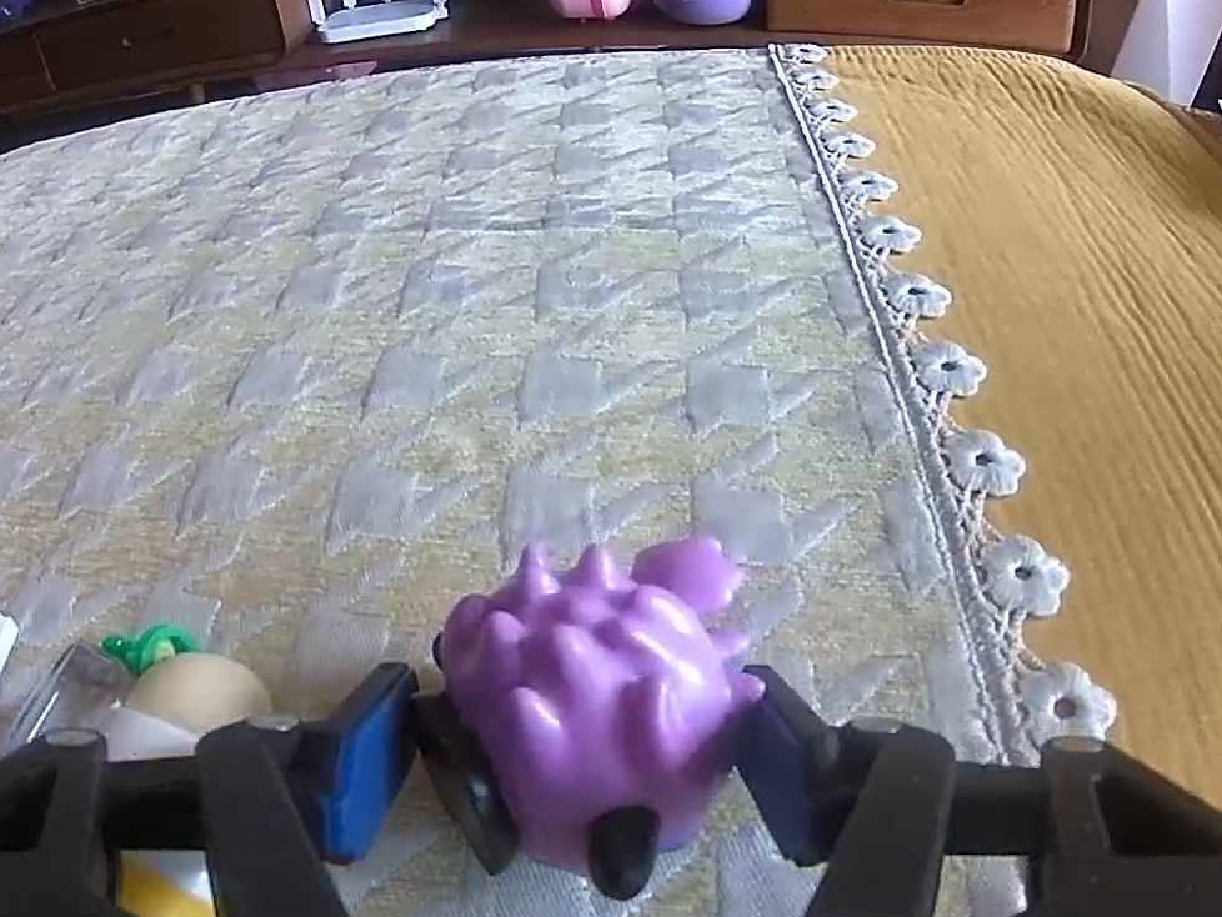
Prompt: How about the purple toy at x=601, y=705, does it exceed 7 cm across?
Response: No.

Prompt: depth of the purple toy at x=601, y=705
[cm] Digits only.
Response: 11.5

